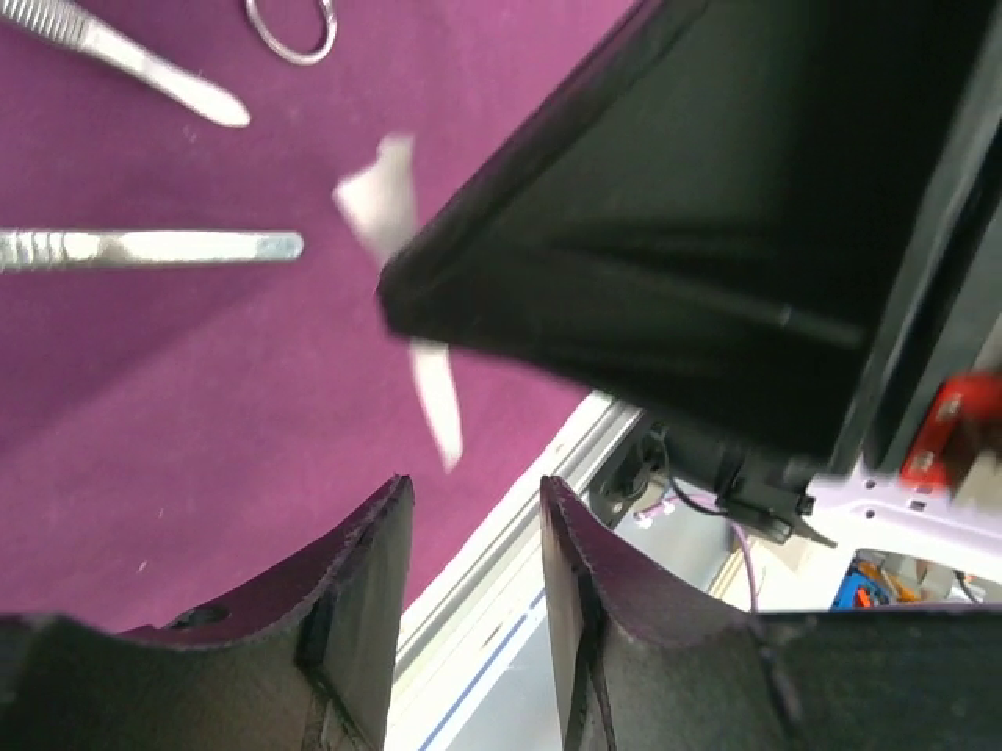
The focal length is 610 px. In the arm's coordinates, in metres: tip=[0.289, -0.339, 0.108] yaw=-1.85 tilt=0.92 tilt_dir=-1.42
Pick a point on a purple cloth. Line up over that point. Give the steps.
Purple cloth: at (199, 418)
Spot straight below the gripper: (265, 364)
Offset right in the picture ≈ -0.024 m
Offset up in the picture ≈ -0.009 m
Picture right, in the arm's axes = (cos(yaw), sin(yaw)) = (cos(-1.85), sin(-1.85)) = (-0.276, -0.961)
Picture up, in the arm's axes = (-sin(yaw), cos(yaw)) = (0.961, -0.276)
Move = offset right × picture right + offset up × picture up = -0.024 × (-0.276, -0.961) + (-0.009) × (0.961, -0.276) = (-0.002, 0.026) m
Goal = tip + move = (0.289, -0.339) + (-0.002, 0.026) = (0.287, -0.313) m
Distance to move = √((-0.002)² + 0.026²) = 0.026 m
Lined up to begin with (within 0.02 m)? 0.026 ≥ 0.02, so no
